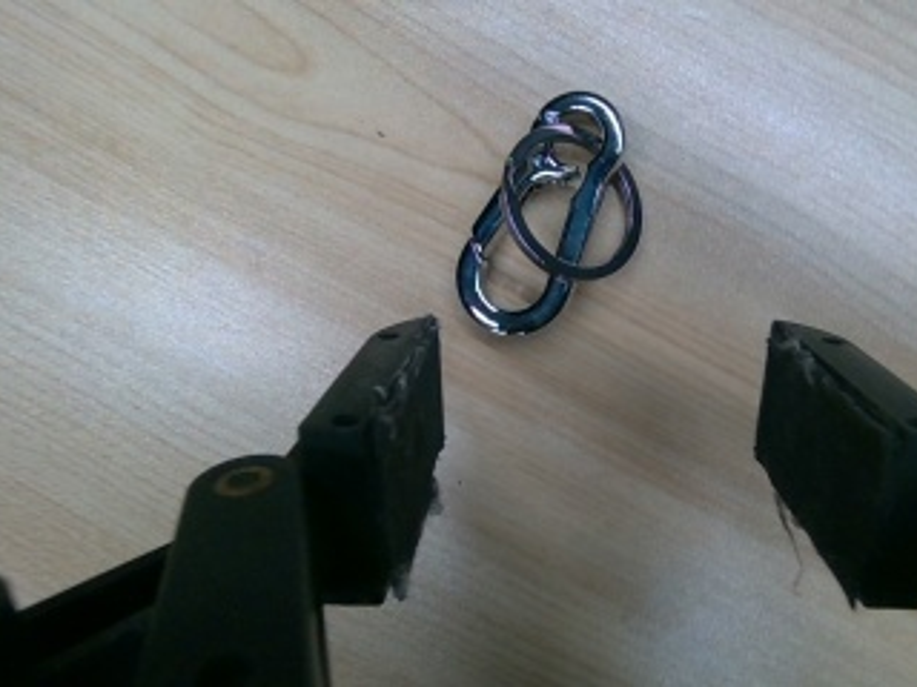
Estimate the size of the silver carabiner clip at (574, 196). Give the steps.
Real size ≈ 4.7 cm
Edges: (506, 333), (615, 115)
Size in pixels = √((615 − 506)² + (333 − 115)²) = 244 px
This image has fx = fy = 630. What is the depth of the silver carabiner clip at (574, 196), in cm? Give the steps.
Distance from the camera = focal length × real size / size in pixels = 630 × 4.7 / 244 = 12.1 cm
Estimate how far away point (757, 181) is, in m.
0.124
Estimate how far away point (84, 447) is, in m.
0.128
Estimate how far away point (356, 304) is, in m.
0.126
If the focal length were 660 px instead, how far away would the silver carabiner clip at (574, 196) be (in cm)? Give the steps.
Distance from the camera = focal length × real size / size in pixels = 660 × 4.7 / 244 = 12.7 cm
